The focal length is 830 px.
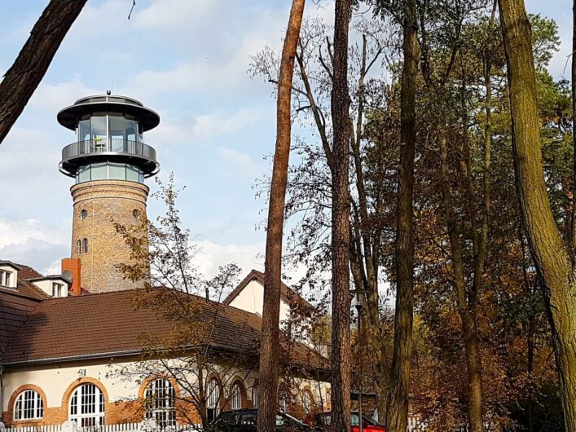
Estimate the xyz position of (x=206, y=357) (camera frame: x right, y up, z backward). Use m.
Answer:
(-2.25, -3.90, -23.02)

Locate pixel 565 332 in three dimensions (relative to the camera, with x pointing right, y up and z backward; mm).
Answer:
(2838, -1189, -8539)

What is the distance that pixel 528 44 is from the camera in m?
9.47

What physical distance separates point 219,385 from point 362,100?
9.27 meters

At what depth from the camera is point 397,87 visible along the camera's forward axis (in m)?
24.2

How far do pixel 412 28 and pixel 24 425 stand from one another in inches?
851

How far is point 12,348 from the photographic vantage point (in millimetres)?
31422

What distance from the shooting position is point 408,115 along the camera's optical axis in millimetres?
14211

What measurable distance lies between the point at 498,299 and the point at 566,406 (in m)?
15.5

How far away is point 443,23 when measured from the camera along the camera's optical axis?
17891 millimetres

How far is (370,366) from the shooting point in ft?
82.2

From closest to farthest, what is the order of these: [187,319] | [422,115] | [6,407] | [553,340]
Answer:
[553,340] < [422,115] < [187,319] < [6,407]

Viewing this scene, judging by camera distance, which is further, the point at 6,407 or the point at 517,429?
the point at 6,407

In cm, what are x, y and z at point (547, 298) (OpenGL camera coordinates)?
(272, -87, -874)

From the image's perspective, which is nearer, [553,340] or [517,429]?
[553,340]

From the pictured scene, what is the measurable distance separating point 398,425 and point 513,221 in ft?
39.8

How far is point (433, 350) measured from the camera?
2502 centimetres

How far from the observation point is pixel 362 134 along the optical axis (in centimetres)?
2427

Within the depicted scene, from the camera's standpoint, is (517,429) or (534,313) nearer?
(534,313)

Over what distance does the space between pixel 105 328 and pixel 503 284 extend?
48.6 ft

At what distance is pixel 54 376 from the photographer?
30.2 metres

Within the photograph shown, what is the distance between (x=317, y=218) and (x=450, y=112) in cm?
555

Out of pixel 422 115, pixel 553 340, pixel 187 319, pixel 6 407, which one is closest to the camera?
pixel 553 340
